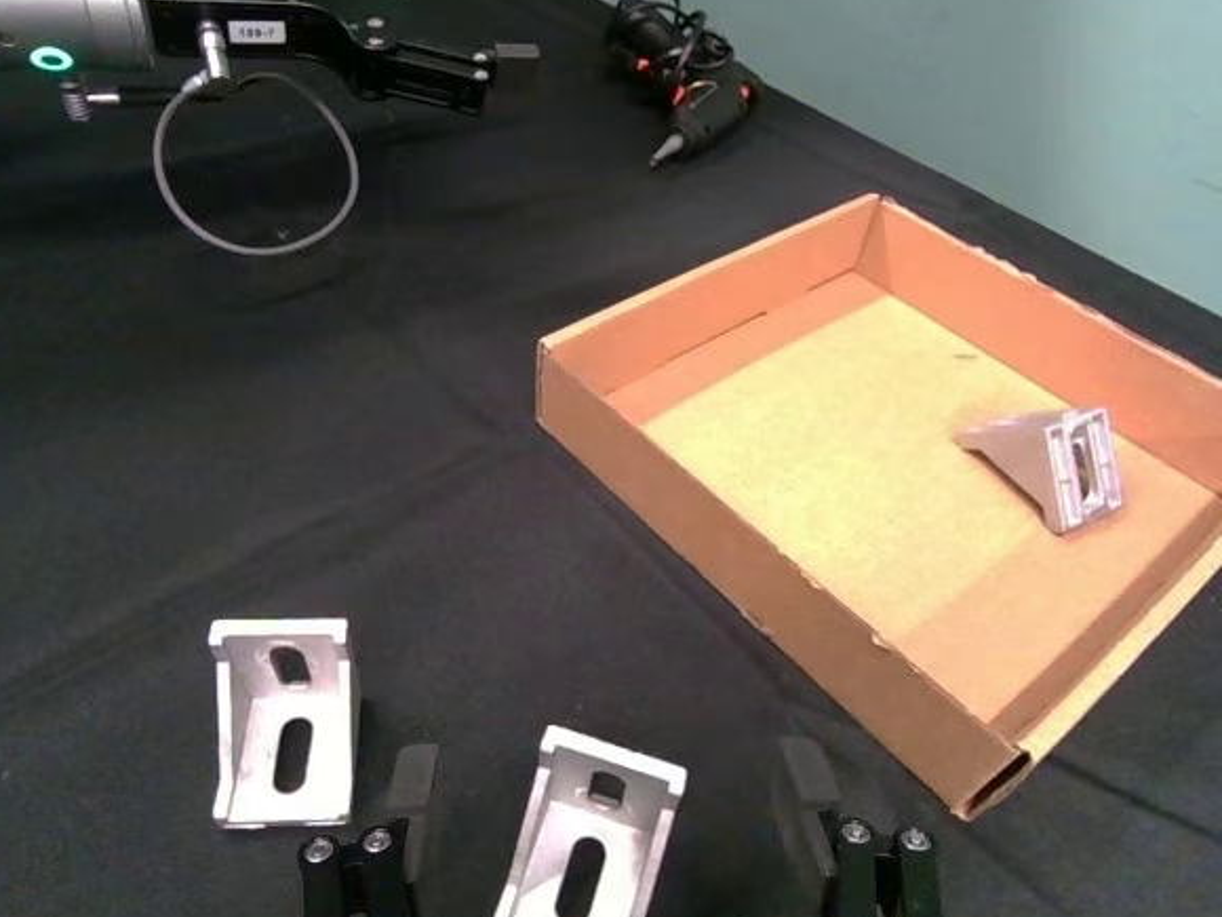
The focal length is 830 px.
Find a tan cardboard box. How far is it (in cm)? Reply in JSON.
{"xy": [759, 582], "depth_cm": 26.0}
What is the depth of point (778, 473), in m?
0.318
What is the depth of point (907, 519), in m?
0.307
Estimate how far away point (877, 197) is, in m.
0.388
